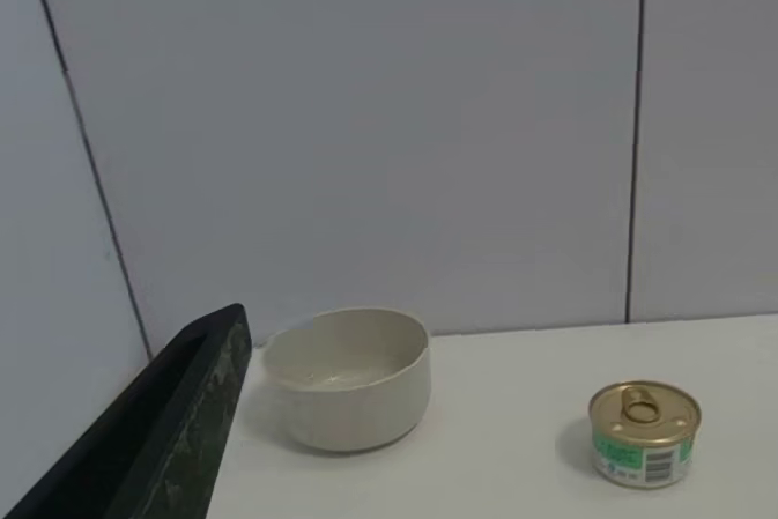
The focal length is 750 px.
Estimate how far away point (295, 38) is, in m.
0.510
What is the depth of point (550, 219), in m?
0.580
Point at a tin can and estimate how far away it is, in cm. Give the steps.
Location: (645, 432)
Opposite edges: (592, 435), (696, 435)
Apparent size = 696 − 592 = 104 px
Physical size ≈ 5.9 cm
Distance = focal length × physical size ÷ apparent size = 750 × 5.9 ÷ 104 = 42.5 cm
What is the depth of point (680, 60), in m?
0.522
